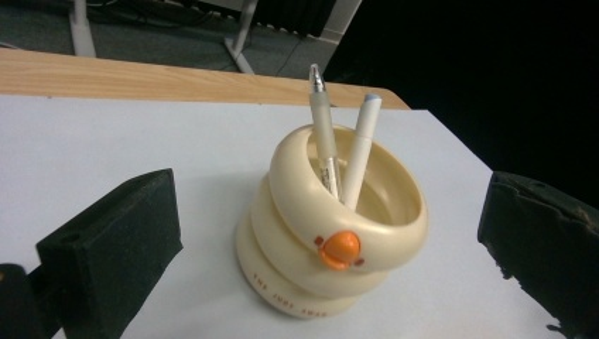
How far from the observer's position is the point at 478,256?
1.133 feet

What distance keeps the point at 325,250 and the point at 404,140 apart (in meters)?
0.368

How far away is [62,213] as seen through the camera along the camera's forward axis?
18.7 centimetres

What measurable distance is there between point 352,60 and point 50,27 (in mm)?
1324

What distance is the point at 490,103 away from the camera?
2.986ft

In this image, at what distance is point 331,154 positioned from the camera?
182 millimetres

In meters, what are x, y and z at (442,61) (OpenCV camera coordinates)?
(0.505, -0.384, 1.075)

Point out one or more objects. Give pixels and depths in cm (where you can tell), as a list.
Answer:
- white pen [360,151]: 19.3 cm
- small orange knob [339,249]: 14.5 cm
- clear-barrelled pen [324,133]

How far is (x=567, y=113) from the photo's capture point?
74.7 cm

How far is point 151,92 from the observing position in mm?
333

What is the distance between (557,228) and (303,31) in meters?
2.692

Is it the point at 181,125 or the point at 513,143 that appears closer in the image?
the point at 181,125

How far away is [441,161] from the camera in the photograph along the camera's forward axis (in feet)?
1.568

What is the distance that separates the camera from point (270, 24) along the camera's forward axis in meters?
2.318

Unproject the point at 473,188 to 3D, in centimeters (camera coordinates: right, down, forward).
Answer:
(26.4, 2.8, 46.2)

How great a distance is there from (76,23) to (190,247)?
1565 mm

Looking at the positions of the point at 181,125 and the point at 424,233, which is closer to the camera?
the point at 424,233
